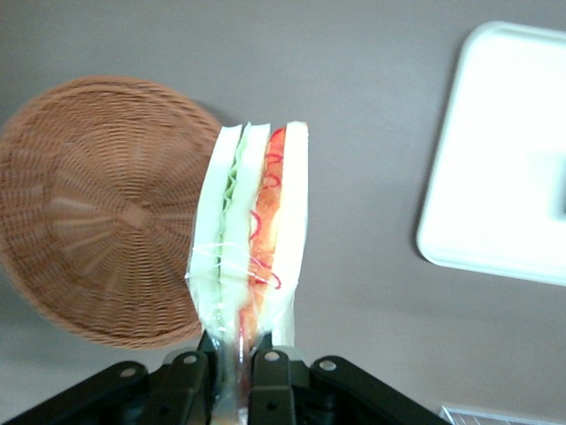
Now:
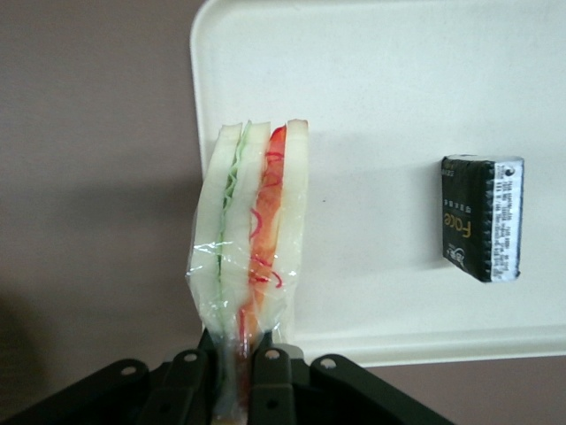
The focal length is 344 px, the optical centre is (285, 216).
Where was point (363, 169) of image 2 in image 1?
[533, 148]
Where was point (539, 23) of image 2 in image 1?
out of view
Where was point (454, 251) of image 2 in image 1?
out of view
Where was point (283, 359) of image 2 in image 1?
on the gripper
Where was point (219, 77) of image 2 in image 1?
[468, 72]
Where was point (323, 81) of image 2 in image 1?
[528, 88]
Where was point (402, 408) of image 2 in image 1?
on the gripper
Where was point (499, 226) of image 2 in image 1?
out of view
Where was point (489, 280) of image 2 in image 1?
out of view
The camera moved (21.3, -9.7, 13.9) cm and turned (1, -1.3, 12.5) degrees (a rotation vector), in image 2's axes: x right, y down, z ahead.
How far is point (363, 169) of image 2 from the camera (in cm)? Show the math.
Match in image 1: (533, 148)
Lens distortion: small
With the camera's turn undone = (533, 148) rotated by (-1, 1.3, -12.5) degrees = (523, 100)
Parallax in x = 523 - 363 = 160 px
Pixels from centre = 523 - 285 = 238 px
Depth = (focal length · move right - pixels from centre · move ahead) / parallax = (344 · 21.3 - 238 · 13.9) / 160 = (7327.2 - 3308.2) / 160 = 4019 / 160 = 25.1 cm
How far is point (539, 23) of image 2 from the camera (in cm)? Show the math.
Match in image 1: out of view, so can't triangulate
Depth ≈ 22.5 cm
